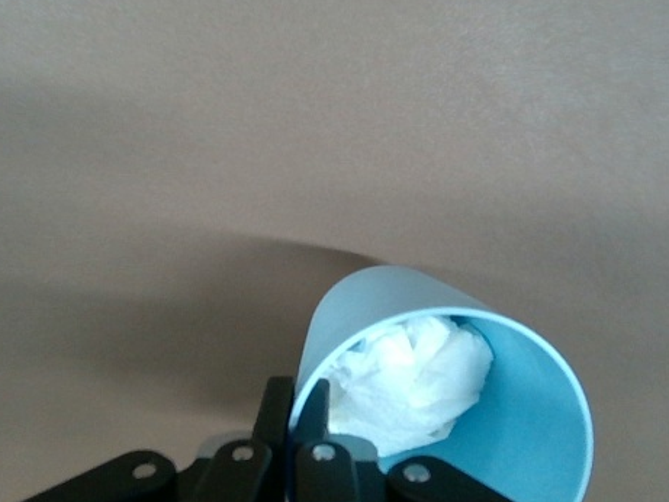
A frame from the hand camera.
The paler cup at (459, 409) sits 0.193m from the camera.
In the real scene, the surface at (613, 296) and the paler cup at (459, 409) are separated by 0.094m, point to point.
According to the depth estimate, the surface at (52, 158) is 0.201m from the camera.
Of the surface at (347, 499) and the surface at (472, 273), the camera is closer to the surface at (347, 499).
